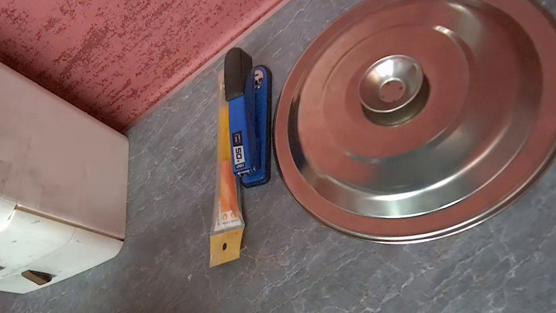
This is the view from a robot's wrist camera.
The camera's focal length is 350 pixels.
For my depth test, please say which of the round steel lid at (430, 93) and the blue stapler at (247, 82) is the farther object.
blue stapler

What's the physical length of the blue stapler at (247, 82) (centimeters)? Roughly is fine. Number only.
15

